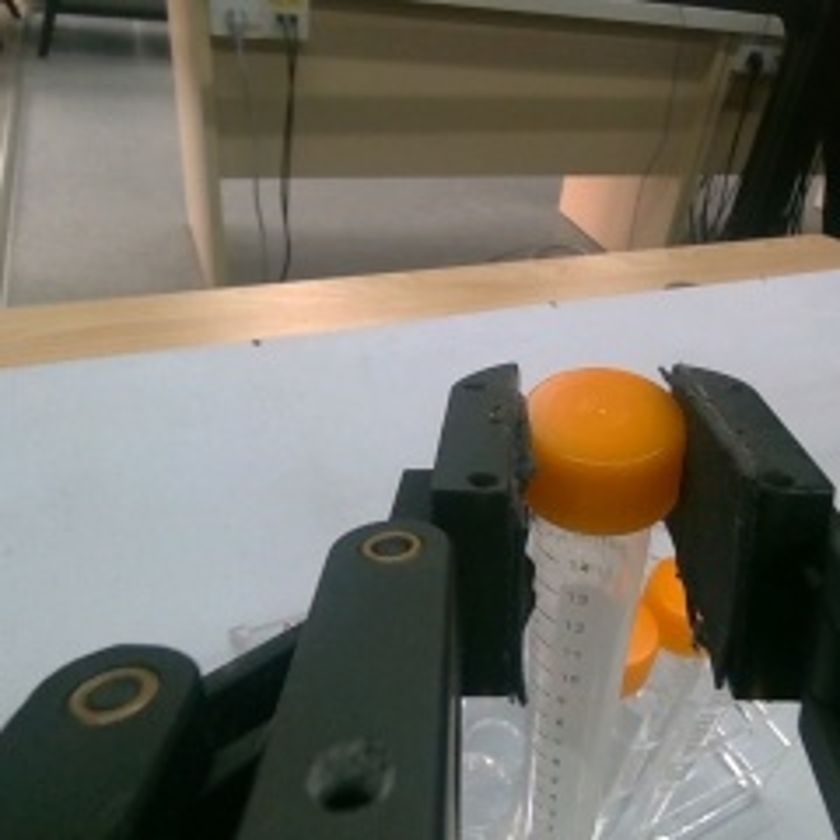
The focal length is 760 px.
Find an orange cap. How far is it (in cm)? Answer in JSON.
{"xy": [603, 411], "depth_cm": 9.9}
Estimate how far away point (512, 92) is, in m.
1.63
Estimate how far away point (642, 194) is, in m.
1.99
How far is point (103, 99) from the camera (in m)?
2.84
